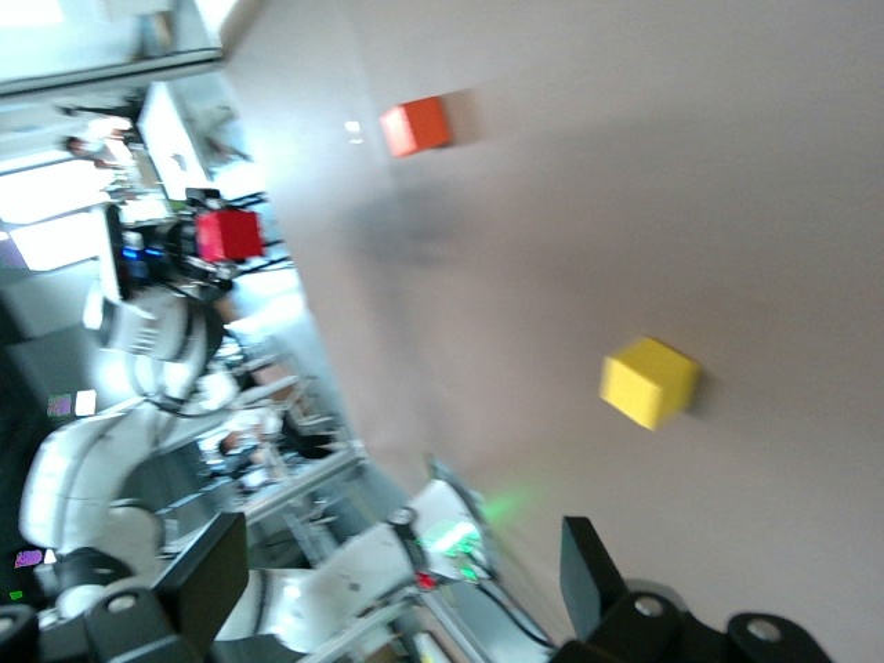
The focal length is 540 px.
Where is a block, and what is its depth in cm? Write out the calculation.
Position in the image: (649, 380)
Endpoints: (606, 358), (688, 404)
Span in pixels = sqrt((688 - 606)^2 + (404 - 358)^2) = 94 px
Actual span ≈ 7.9 cm
Distance from the camera = focal length * actual span / span in pixels = 540 * 7.9 / 94 = 45.4 cm
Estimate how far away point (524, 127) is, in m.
0.49
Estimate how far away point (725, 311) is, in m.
0.39
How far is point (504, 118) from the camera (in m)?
0.51
